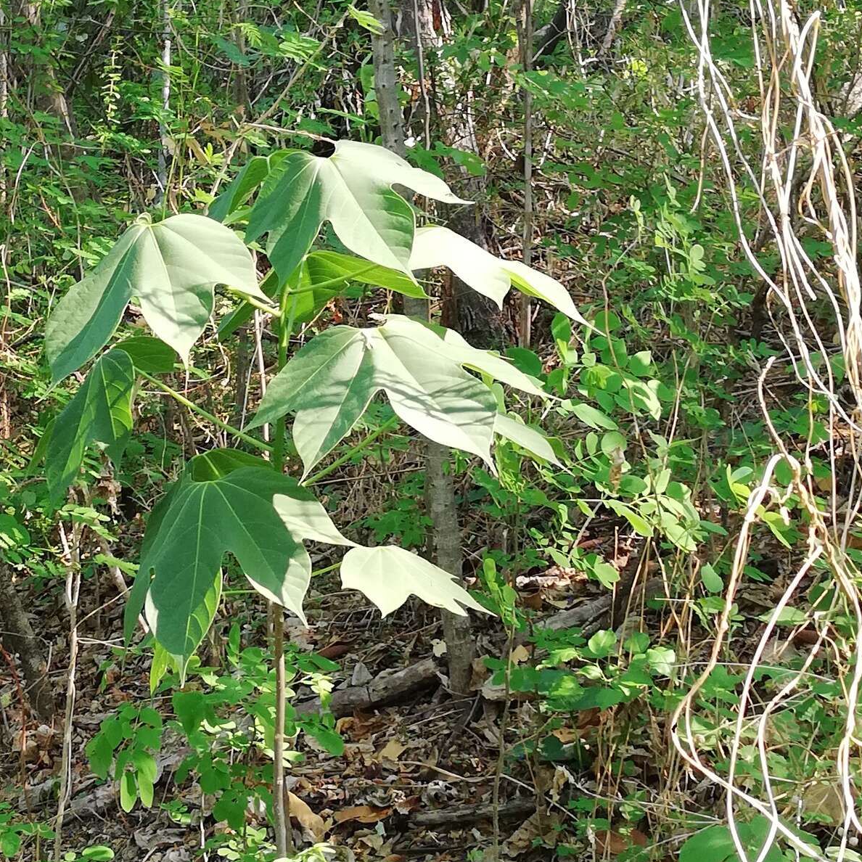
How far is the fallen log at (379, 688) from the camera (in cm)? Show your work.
Edges: (330, 709), (440, 671)
Physical size: about 37.6 cm
Size in pixels = sqrt((440 - 330)^2 + (709 - 671)^2) = 116 px
Focal length: about 1170 px
Distance from the camera = focal length * physical size / size in pixels = 1170 * 37.6 / 116 = 379.2 cm
